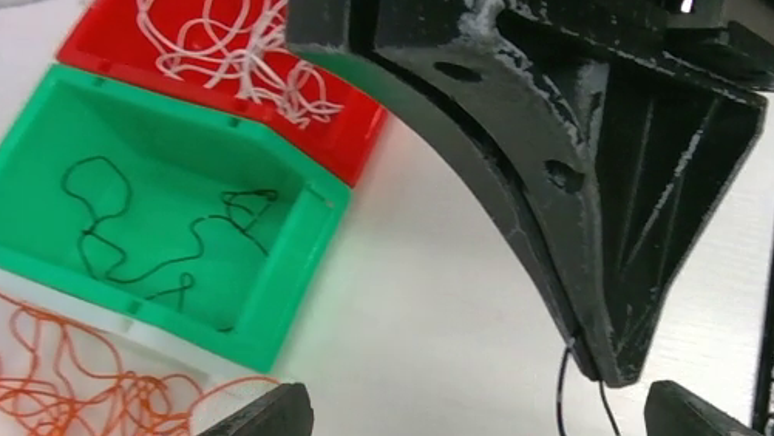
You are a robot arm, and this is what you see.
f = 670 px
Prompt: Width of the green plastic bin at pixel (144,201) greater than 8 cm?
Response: Yes

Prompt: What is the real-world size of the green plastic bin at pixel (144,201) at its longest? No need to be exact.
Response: ~18 cm

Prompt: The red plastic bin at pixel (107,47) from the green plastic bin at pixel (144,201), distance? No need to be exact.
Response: ~9 cm

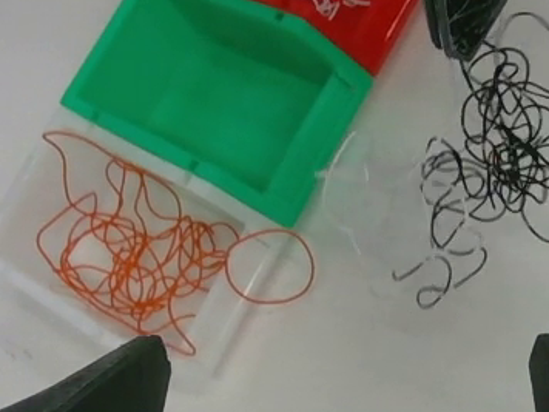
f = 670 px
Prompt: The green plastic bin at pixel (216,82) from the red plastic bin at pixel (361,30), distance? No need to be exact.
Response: ~14 cm

